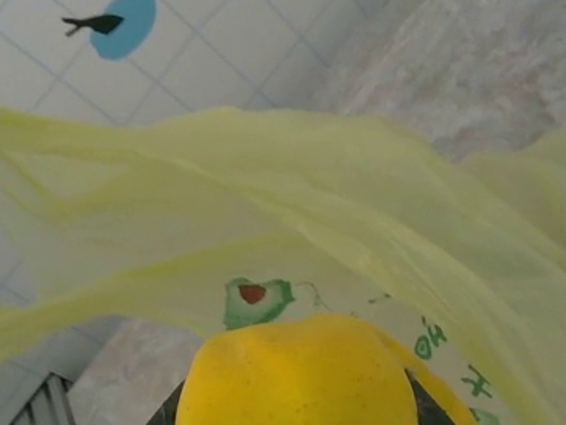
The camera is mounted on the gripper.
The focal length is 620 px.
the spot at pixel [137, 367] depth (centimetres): 61.3
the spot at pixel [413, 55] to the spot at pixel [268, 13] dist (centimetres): 20.1
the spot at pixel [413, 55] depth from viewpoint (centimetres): 60.0
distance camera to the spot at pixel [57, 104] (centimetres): 63.3
